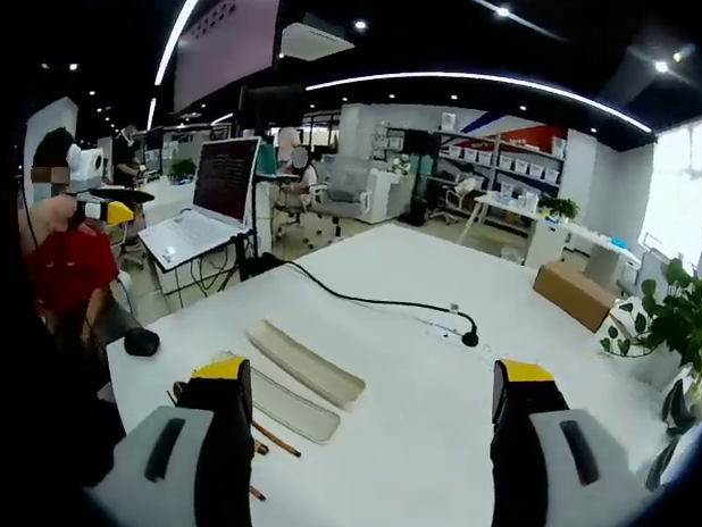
Camera distance of the surface at (334, 235)?
2893 millimetres
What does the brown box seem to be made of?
It seems to be made of cardboard.
Distance of the long white tabletop near (445, 377) from the lens?
364 millimetres
What is the Euclidean distance between the long white tabletop near (445, 377) and the surface at (399, 292)?
278 millimetres
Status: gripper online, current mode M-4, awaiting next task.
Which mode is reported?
The reported mode is M-4.
Relative to the surface at (172, 357), how far back does the surface at (393, 144) sit?
4565 millimetres
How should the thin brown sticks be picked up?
Grip one gently across its middle, so it doesn't bend or snap.
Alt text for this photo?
Two yellow-tipped grippers reach over a white table with shallow trays and thin brown sticks in a busy office.
